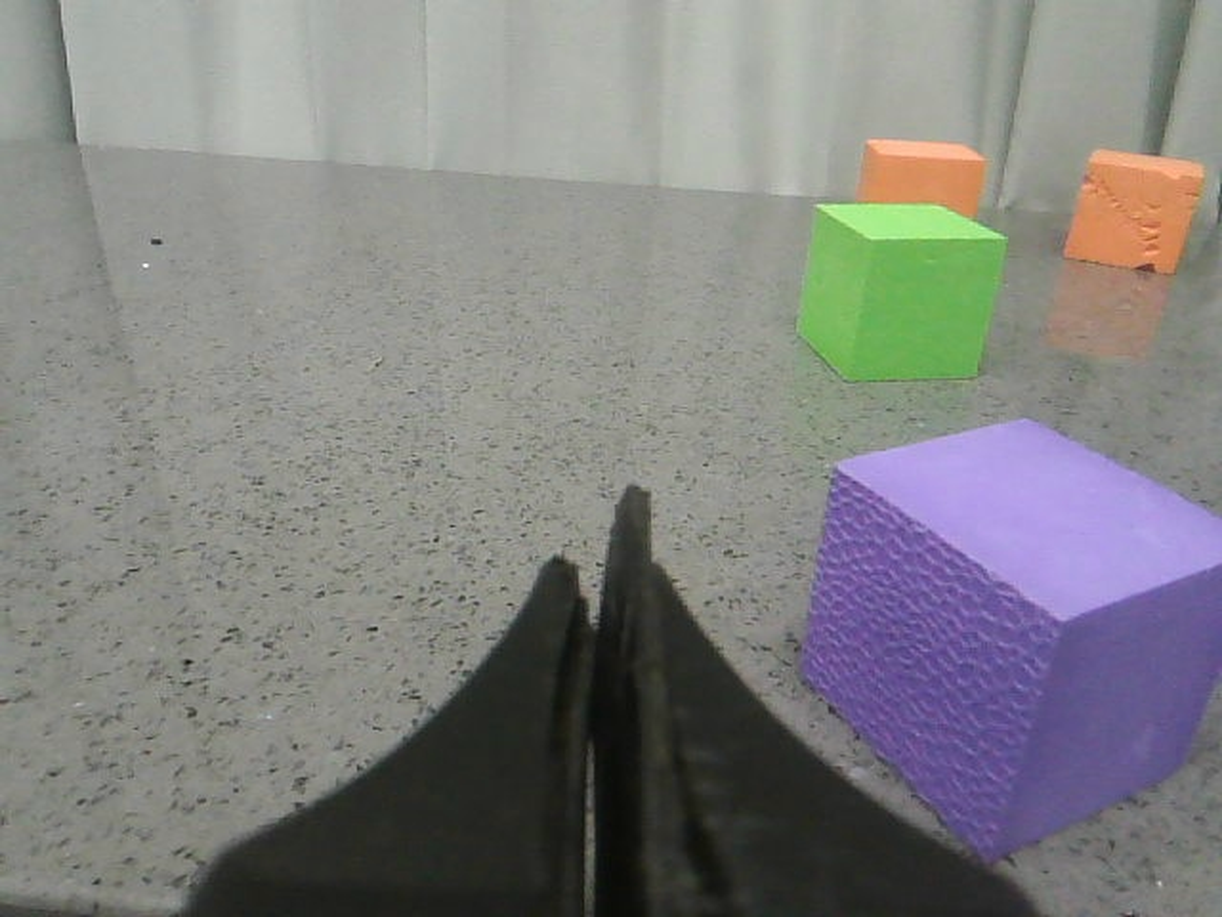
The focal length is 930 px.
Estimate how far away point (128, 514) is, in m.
0.277
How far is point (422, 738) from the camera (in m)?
0.076
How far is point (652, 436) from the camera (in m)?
0.341
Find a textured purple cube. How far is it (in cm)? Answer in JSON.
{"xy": [1016, 635], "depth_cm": 16.5}
